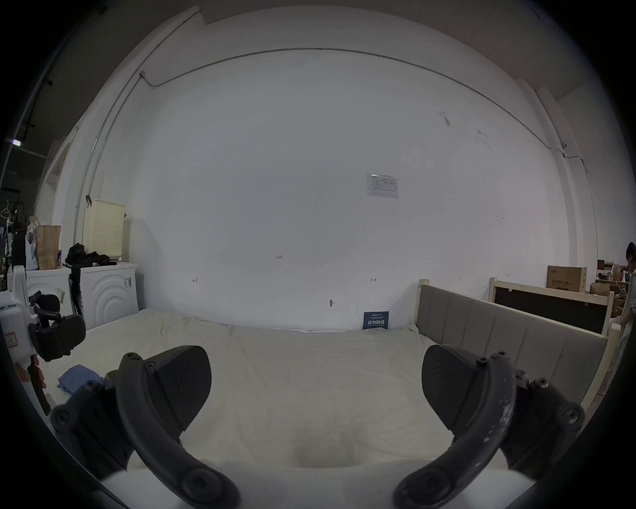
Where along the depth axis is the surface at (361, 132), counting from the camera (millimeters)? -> 1182
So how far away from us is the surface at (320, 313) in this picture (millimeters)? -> 1171
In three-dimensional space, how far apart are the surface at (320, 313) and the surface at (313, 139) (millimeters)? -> 1200
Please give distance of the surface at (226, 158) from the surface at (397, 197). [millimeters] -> 1268
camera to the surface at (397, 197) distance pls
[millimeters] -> 1184
